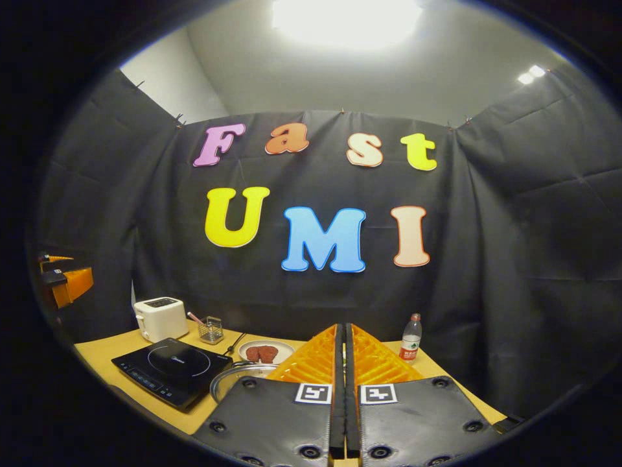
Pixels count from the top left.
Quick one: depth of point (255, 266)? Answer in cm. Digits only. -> 90.5
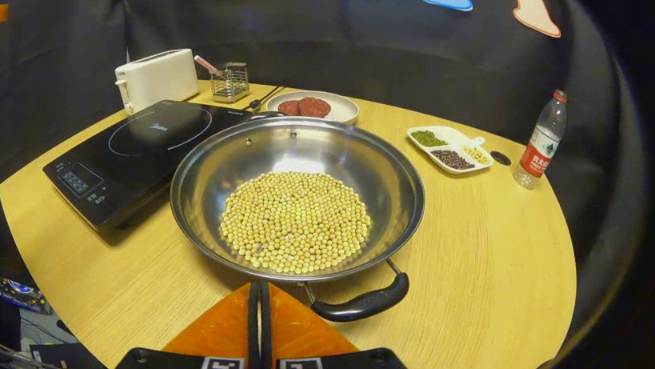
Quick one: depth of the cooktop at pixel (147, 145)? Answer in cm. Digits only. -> 32.4
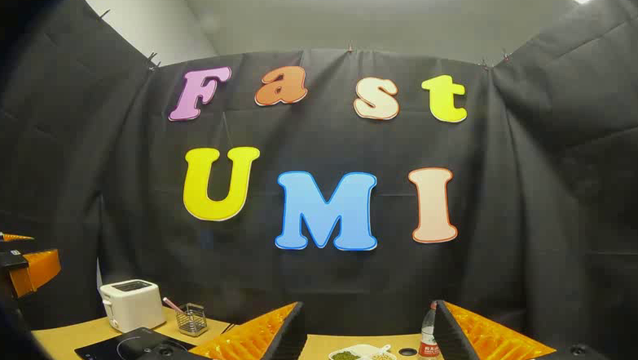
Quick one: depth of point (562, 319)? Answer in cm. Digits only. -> 37.4
